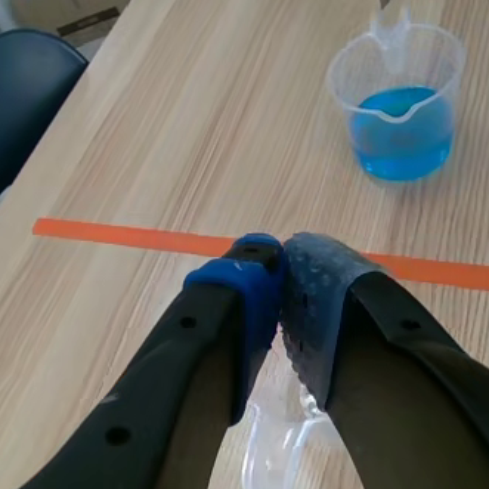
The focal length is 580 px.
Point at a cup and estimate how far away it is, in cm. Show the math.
Pixel: (393, 80)
Endpoints: (380, 26), (435, 168)
Apparent size = √((435 - 380)² + (168 - 26)²) = 152 px
Physical size ≈ 11.4 cm
Depth = focal length · physical size / apparent size = 580 · 11.4 / 152 = 43.5 cm
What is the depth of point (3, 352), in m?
0.49
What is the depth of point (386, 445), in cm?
9.1
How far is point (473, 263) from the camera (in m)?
0.40
